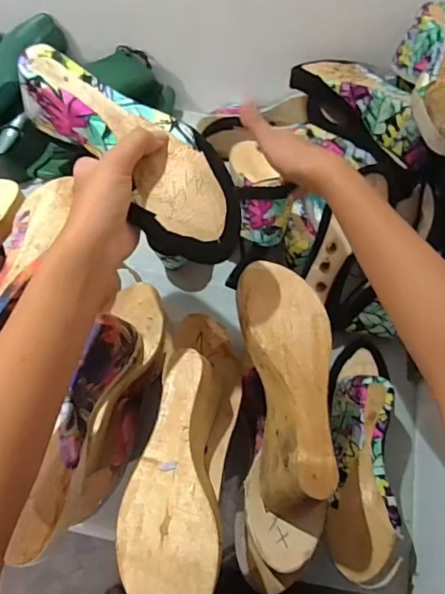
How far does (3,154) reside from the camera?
2.349 feet

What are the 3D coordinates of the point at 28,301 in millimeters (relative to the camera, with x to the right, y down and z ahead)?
(-129, 3, 308)

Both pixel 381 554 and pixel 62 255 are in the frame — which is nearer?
pixel 62 255

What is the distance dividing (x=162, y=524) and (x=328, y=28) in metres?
0.734

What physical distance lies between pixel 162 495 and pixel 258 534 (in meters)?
0.119

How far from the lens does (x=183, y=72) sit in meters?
0.817

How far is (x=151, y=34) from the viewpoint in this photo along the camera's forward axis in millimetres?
785

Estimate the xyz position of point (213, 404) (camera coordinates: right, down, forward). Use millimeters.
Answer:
(-9, 108, 463)

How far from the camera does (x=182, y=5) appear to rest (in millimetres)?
764

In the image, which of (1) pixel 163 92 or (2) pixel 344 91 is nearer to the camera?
(2) pixel 344 91

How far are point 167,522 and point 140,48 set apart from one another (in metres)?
0.753

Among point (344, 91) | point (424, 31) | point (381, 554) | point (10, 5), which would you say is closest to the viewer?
point (381, 554)

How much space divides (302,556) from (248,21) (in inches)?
30.36

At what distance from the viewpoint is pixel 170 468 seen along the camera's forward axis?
1.232 feet

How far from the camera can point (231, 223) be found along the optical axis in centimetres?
36.7

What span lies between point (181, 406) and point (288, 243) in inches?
13.11

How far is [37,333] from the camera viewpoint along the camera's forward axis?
0.305 metres

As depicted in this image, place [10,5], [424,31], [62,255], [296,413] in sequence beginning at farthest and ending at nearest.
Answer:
1. [10,5]
2. [424,31]
3. [296,413]
4. [62,255]

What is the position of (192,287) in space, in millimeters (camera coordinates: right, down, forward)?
(-45, -15, 685)

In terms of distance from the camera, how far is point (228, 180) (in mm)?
362

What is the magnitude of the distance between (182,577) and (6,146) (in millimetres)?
652

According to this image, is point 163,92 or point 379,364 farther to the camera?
point 163,92

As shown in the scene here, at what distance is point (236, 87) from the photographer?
0.815m
